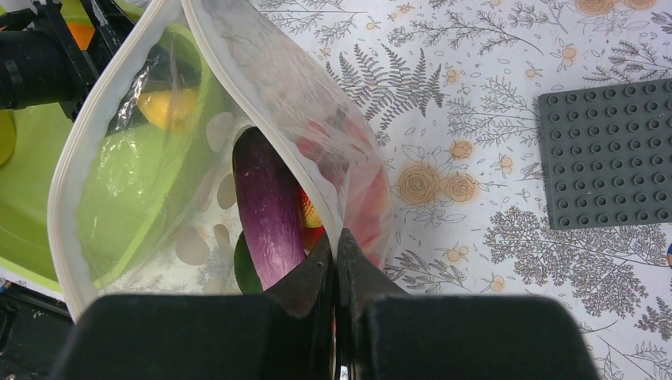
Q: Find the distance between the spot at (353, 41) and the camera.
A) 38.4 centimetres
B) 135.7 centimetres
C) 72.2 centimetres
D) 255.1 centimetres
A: A
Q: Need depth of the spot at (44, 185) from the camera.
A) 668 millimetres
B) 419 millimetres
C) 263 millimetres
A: B
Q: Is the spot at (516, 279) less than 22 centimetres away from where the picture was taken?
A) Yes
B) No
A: B
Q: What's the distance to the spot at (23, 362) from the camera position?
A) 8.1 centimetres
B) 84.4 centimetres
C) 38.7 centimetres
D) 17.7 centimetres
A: C
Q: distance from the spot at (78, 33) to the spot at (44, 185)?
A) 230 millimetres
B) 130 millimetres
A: A
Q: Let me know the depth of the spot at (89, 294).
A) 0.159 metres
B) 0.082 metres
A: A
